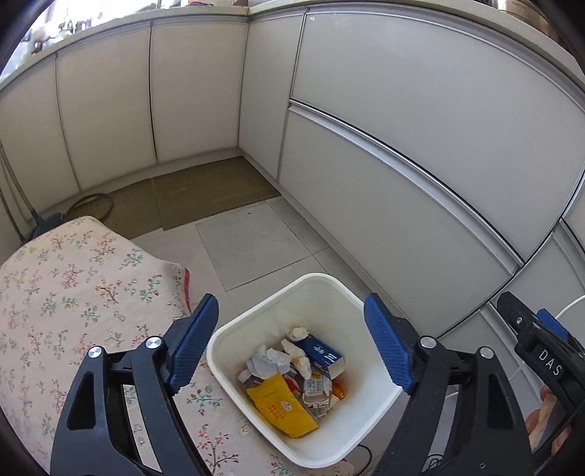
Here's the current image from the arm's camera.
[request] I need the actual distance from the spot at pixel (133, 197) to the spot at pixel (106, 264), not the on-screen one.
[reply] 0.667 m
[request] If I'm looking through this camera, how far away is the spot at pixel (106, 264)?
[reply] 0.291 m
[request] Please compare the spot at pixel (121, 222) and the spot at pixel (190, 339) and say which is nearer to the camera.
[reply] the spot at pixel (190, 339)
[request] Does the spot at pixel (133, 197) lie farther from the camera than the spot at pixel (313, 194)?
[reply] yes
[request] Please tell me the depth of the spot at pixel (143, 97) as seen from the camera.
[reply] 0.601 m
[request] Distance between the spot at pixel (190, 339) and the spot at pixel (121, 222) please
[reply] 0.876 m
